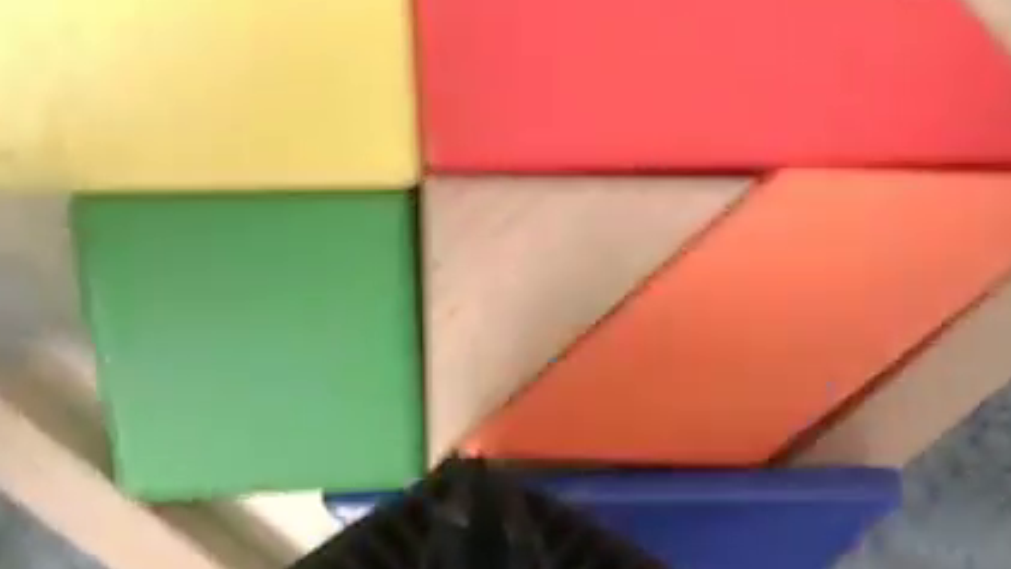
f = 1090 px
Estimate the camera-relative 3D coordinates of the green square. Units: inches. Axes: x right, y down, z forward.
(-1.3, 0.1, 4.7)
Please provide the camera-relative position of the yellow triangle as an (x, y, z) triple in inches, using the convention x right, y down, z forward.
(-1.3, -1.1, 4.3)
